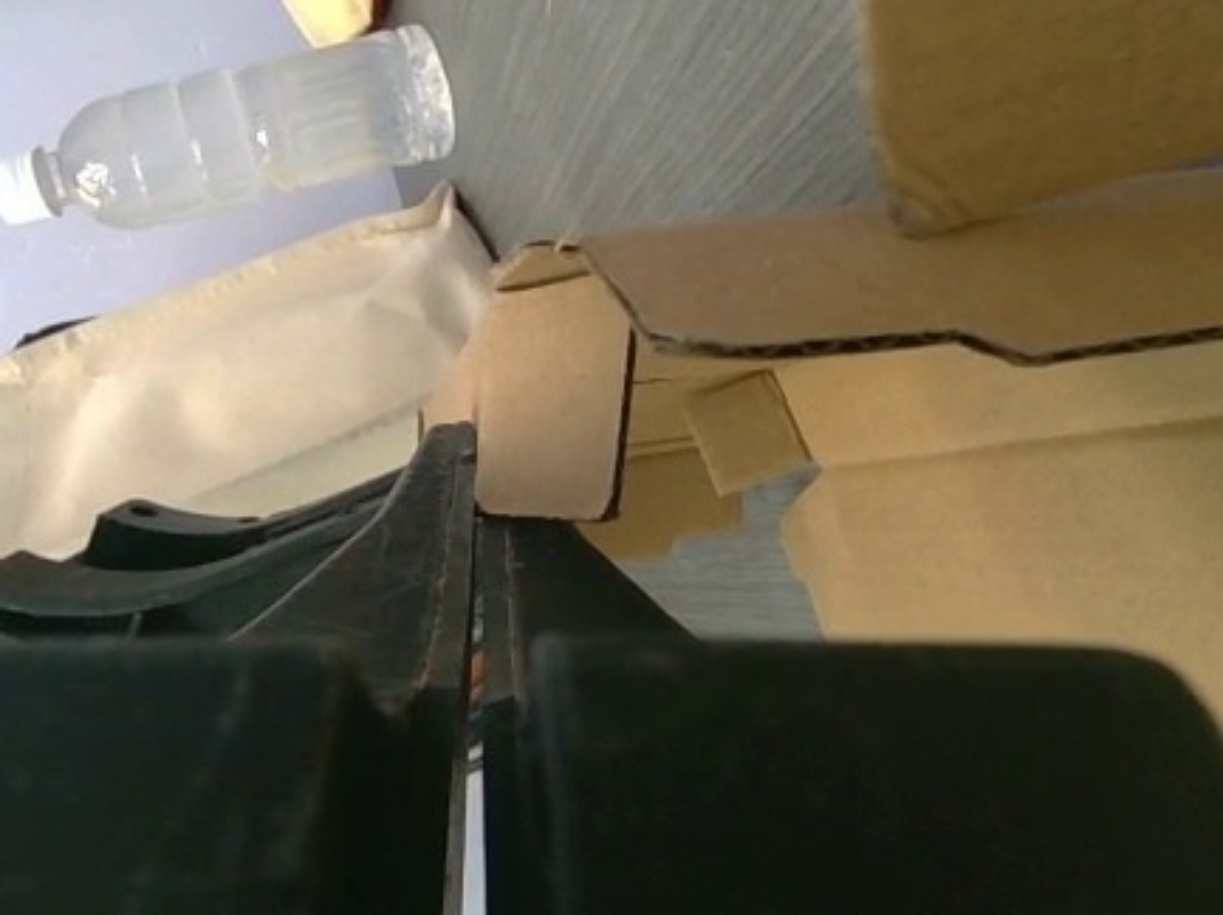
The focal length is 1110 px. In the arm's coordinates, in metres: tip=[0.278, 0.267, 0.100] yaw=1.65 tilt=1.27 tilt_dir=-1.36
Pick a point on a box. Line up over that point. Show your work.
Box: pixel (1021, 396)
Spot straight below the gripper: (1035, 312)
Error right in the image: about 0.008 m
Error up in the image: about -0.011 m
Image right, in the arm's axes = (cos(yaw), sin(yaw)) = (cos(1.65), sin(1.65)) = (-0.079, 0.997)
Image up, in the arm's axes = (-sin(yaw), cos(yaw)) = (-0.997, -0.079)
Move = error right * image right + error up * image up = 0.008 * (-0.079, 0.997) + (-0.011) * (-0.997, -0.079) = (0.010, 0.009) m
Goal = tip + move = (0.278, 0.267) + (0.010, 0.009) = (0.288, 0.276) m
Distance to move = sqrt(0.010^2 + 0.009^2) = 0.013 m
Lined up before the move (within 0.02 m)? 0.013 < 0.02, so yes
